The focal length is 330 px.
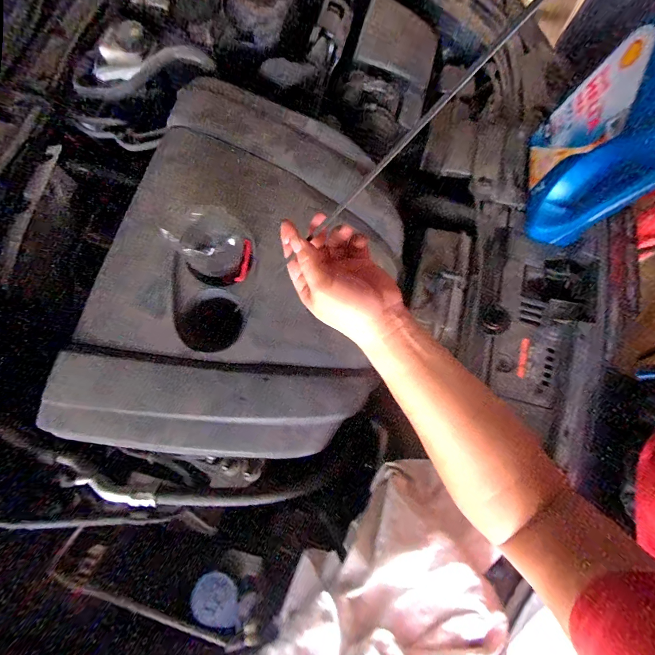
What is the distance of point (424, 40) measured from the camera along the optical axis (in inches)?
27.52

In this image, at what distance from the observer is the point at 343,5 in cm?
65.1

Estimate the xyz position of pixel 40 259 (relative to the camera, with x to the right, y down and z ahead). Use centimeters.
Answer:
(-53.3, -12.7, 61.6)

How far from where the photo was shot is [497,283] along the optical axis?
1.928ft

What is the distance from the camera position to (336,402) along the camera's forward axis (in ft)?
1.567

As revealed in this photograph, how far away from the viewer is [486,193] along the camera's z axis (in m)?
0.621

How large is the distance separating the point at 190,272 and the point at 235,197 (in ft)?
0.436

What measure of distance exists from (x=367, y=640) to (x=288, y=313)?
0.395 metres

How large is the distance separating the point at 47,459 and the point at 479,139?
0.922 meters

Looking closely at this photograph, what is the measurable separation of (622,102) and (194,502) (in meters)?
0.800

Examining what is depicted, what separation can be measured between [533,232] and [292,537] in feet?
2.115

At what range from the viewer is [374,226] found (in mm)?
560

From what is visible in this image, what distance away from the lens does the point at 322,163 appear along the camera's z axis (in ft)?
1.753

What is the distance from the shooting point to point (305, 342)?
1.585 ft

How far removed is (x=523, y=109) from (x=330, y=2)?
17.28 inches

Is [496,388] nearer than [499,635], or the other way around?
[499,635]

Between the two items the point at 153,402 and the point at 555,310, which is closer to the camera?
the point at 153,402

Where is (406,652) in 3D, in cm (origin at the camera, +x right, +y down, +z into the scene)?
(8.9, 36.5, 37.3)

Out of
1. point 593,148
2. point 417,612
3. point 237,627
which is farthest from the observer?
point 593,148

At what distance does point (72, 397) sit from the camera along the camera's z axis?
41.6 centimetres

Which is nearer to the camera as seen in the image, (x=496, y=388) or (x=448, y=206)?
(x=496, y=388)

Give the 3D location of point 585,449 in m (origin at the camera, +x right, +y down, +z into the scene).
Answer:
(0.391, 0.185, 0.502)

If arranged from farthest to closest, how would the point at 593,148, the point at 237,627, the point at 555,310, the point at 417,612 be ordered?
the point at 555,310 > the point at 593,148 > the point at 237,627 > the point at 417,612
